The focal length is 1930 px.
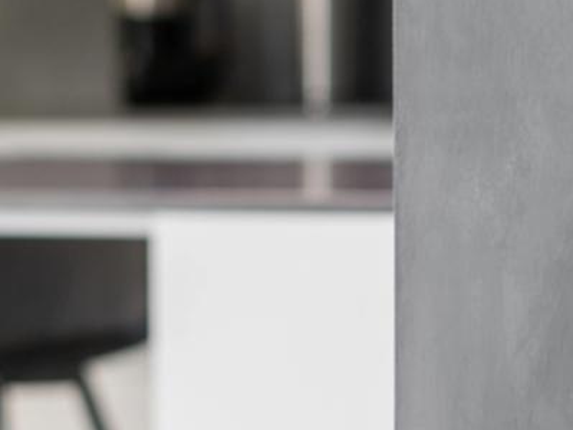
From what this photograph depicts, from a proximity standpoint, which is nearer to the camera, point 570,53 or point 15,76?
point 570,53

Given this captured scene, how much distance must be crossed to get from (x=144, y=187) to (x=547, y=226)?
29.5 inches

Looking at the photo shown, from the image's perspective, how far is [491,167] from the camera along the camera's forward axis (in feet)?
3.32

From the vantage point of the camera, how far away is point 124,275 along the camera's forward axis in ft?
9.43

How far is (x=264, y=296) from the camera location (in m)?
1.48

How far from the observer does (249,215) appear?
1491 mm

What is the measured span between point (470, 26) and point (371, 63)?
130 inches

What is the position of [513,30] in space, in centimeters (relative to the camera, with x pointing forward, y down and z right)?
(100, -10, 12)

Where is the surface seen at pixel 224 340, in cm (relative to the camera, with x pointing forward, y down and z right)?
(151, 10, -5)

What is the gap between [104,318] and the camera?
2879 mm

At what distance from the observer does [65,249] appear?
2936mm

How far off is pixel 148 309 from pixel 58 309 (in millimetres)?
156

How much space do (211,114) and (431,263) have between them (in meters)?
2.88

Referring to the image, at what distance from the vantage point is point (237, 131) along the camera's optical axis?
3.80 meters

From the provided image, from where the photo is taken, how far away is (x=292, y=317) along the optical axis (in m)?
1.47

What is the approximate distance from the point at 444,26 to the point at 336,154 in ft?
8.69

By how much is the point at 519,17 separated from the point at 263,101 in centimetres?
361

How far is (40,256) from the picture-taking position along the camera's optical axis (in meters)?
2.93

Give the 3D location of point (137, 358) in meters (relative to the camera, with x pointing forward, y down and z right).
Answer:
(3.56, 0.26, -0.27)

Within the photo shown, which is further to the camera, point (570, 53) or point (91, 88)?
point (91, 88)

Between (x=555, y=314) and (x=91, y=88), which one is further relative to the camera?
(x=91, y=88)
